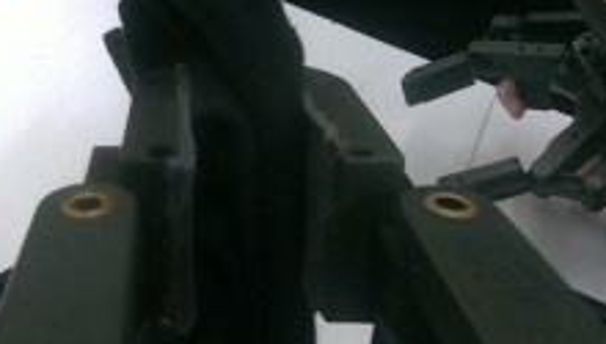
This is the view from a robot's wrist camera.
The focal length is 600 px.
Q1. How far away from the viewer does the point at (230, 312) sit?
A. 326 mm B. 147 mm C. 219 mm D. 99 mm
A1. D

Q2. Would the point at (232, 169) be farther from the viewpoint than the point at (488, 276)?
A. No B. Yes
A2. B

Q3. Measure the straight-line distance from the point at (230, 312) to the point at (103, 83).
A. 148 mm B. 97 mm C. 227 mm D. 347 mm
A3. D

